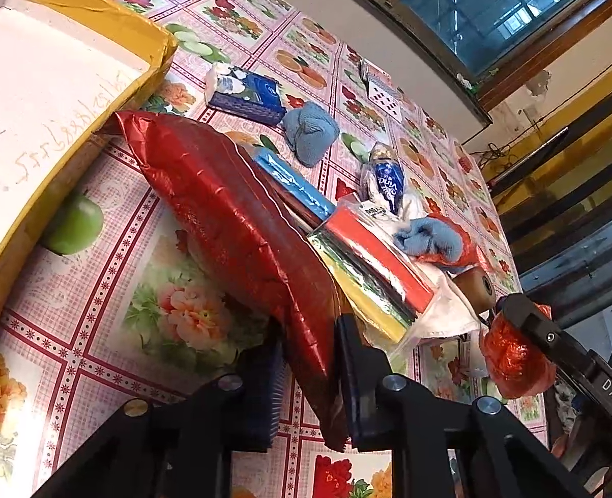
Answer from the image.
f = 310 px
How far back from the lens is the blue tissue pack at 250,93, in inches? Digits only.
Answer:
9.7
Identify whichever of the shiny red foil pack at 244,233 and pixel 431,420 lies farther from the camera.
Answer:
shiny red foil pack at 244,233
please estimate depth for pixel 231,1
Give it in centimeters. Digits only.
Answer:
36.2
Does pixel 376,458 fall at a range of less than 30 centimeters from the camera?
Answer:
yes
